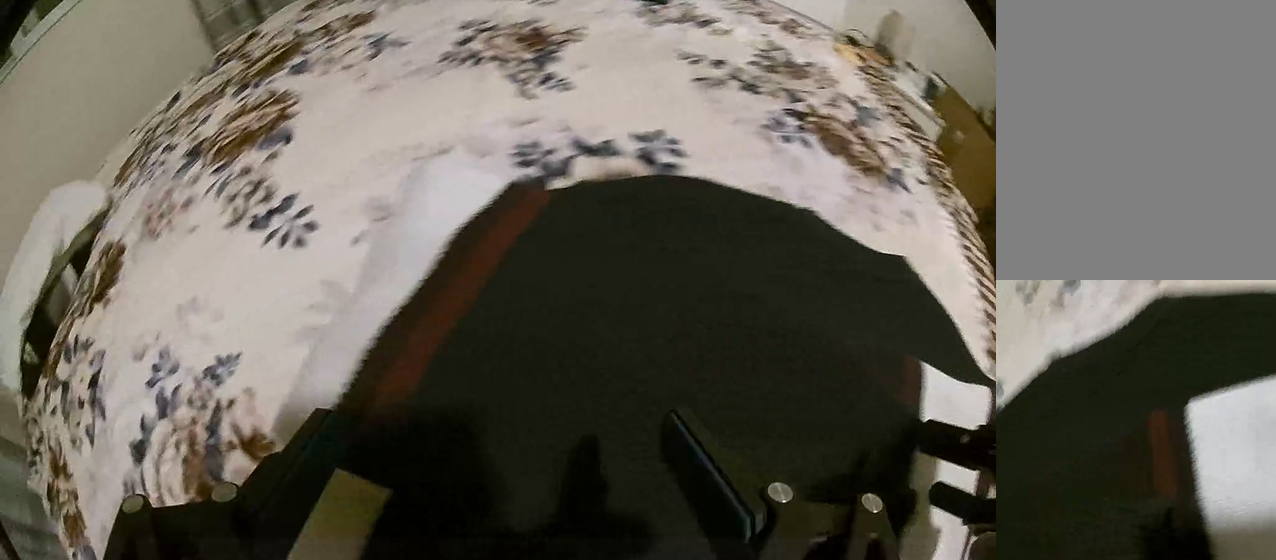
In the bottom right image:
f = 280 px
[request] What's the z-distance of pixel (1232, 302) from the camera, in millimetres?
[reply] 196 millimetres
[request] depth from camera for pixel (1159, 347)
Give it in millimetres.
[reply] 216 millimetres
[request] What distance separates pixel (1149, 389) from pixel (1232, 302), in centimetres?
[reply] 9.5 centimetres
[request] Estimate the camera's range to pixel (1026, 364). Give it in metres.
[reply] 0.357 metres
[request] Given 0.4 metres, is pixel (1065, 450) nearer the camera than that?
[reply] yes
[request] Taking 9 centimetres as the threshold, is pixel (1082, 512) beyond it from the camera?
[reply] yes
